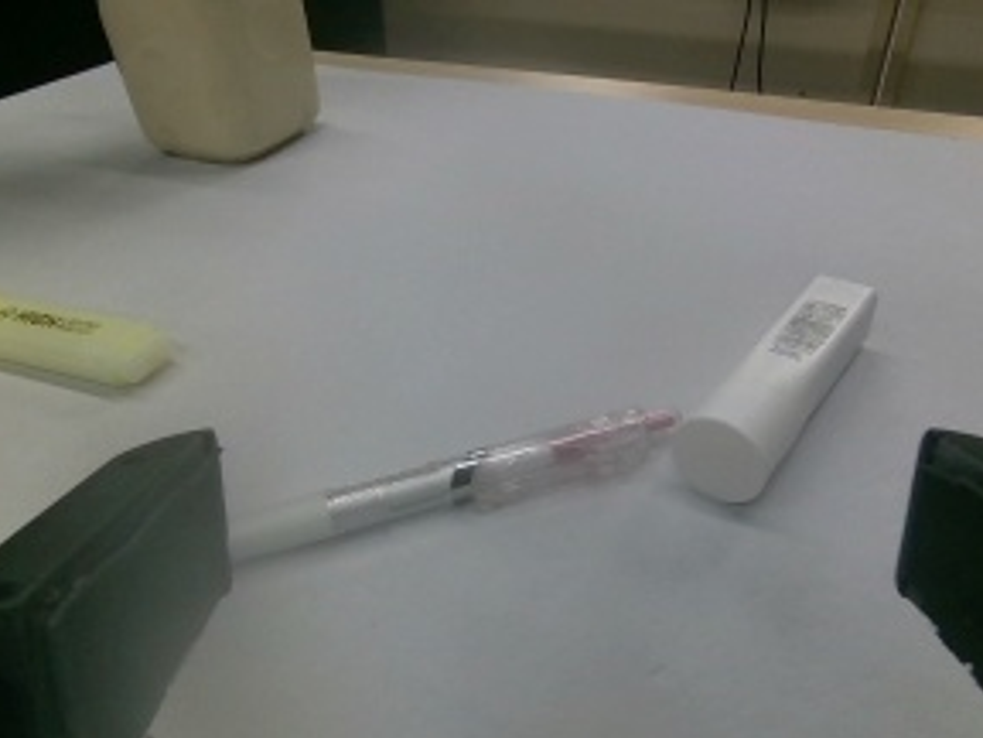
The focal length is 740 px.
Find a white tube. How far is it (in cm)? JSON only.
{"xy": [732, 442], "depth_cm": 17.5}
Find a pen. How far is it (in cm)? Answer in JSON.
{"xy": [592, 449], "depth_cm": 19.6}
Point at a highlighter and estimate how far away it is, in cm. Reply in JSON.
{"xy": [90, 346], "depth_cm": 23.8}
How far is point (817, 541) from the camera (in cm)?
17.5
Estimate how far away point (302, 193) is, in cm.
35.6
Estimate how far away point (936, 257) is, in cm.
27.2
